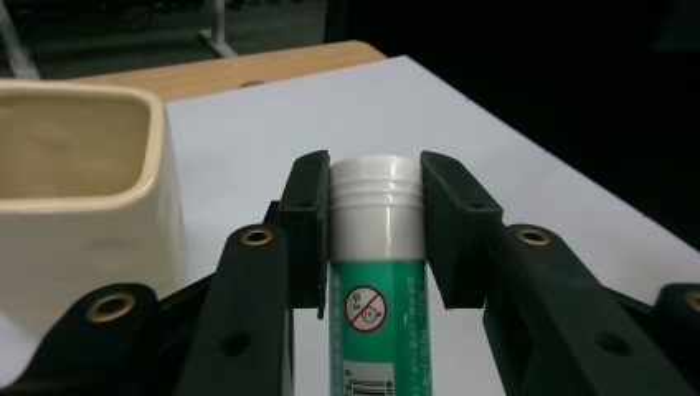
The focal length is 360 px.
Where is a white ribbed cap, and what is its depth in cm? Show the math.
Location: (375, 205)
Edge pixels: (377, 155), (377, 258)
Apparent size = 258 - 155 = 103 px
True size: about 2.5 cm
Distance from the camera = focal length * true size / apparent size = 360 * 2.5 / 103 = 8.7 cm
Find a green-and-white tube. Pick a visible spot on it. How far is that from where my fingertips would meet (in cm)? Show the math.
Where the fingertips would meet: at (366, 182), depth: about 10.8 cm
Green-and-white tube: at (380, 335), depth: about 8.3 cm
Forward = object depth - fingertip depth = 8.3 - 10.8 = -2.5 cm
Right of the fingertips: about 0.2 cm
Down from the fingertips: about 3.6 cm
Straight-line distance = sqrt(forward^2 + right^2 + down^2) = sqrt((-2.5)^2 + 0.2^2 + 3.6^2) = 4.4 cm
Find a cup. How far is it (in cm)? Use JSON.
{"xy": [93, 233], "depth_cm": 13.8}
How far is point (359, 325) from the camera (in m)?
0.09
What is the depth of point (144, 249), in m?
0.16
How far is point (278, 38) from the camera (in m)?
1.97
